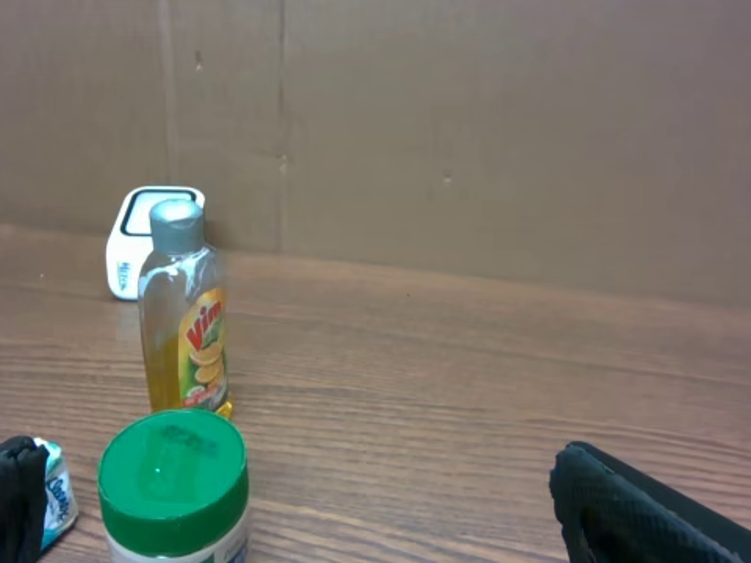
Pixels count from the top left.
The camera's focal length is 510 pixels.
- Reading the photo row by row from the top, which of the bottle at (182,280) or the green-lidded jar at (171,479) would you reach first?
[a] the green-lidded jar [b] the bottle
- [b]
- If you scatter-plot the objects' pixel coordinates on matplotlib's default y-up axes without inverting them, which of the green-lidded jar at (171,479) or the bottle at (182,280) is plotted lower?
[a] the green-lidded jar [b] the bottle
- [b]
